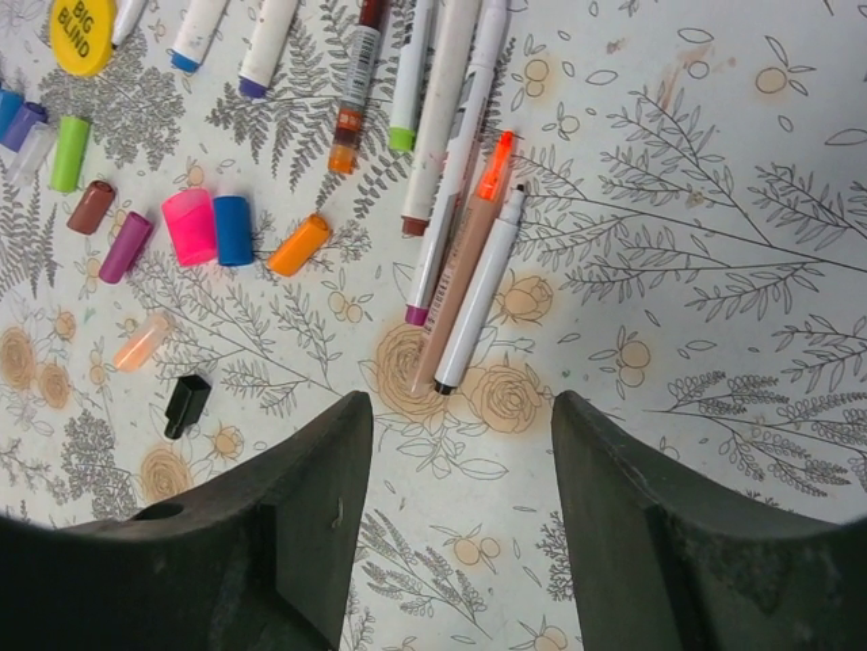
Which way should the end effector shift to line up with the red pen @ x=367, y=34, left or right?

Left.

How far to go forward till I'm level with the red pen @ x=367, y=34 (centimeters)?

16.0 cm.

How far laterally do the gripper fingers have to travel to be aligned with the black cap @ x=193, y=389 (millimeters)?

133 mm to the left.

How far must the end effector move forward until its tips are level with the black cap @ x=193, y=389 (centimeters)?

8.1 cm.

